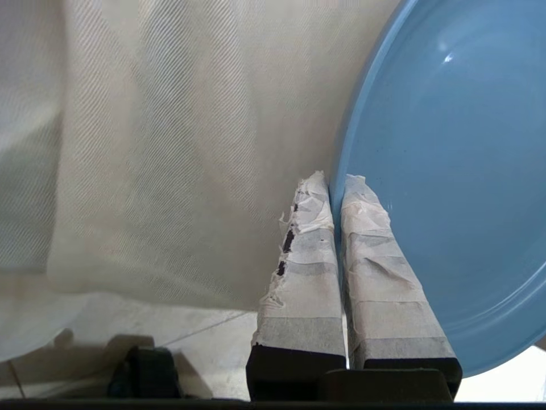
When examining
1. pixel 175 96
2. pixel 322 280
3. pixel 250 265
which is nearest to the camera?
pixel 322 280

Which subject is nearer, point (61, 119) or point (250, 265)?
point (61, 119)

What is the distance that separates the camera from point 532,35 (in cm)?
15.4

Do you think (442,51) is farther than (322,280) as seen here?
Yes

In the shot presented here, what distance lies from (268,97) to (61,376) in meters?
0.654

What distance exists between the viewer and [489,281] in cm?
19.1

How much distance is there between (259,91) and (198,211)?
48 millimetres

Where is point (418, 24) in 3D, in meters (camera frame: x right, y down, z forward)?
(0.055, -0.068, 0.135)

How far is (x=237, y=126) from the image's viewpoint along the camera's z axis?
12.6cm

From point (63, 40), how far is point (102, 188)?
4.3cm

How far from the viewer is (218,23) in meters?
0.114

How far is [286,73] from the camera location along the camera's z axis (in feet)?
0.423

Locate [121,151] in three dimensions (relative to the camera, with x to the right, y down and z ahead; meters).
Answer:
(-0.046, -0.016, 0.116)

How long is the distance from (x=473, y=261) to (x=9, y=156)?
0.199 metres

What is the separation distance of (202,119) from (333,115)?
0.052 m

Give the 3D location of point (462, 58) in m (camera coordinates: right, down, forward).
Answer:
(0.078, -0.061, 0.148)

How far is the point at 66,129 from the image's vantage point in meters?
0.107

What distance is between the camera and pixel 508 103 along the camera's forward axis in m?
0.163

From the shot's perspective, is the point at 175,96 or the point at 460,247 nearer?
the point at 175,96

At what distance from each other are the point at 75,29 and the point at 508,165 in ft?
0.606

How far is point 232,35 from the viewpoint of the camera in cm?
11.7

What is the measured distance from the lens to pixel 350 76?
0.145 m

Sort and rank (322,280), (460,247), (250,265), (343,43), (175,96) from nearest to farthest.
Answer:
1. (322,280)
2. (175,96)
3. (343,43)
4. (250,265)
5. (460,247)
